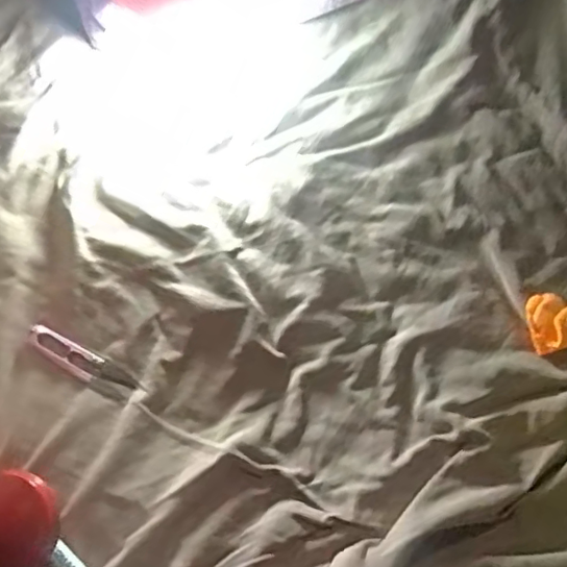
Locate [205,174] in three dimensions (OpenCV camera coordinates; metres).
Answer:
(-0.077, -0.108, 0.586)

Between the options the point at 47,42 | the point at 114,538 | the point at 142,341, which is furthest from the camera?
the point at 47,42

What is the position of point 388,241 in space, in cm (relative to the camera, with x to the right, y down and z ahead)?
(10.1, -4.1, 57.2)

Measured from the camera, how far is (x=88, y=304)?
0.523 metres

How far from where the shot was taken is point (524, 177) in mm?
605

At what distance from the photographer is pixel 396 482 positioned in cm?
47.3

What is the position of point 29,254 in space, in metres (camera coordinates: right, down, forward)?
(-0.228, -0.026, 0.532)

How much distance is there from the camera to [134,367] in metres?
0.507

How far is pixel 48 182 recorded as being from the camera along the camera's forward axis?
56.3cm

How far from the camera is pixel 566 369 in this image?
0.514m

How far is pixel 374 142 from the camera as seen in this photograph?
612 mm

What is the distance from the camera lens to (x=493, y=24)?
674 millimetres

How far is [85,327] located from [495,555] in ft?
1.236

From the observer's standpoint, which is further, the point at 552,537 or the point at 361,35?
the point at 361,35

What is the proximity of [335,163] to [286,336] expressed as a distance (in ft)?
0.617

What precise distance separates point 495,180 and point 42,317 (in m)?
0.456

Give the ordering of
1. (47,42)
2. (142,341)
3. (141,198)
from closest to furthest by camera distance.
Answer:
(142,341), (141,198), (47,42)

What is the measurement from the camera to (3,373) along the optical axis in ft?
1.613

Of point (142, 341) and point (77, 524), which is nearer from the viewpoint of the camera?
point (77, 524)

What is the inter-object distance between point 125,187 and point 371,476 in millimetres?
352

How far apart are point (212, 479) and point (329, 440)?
0.338ft

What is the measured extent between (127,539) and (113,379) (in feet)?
0.417
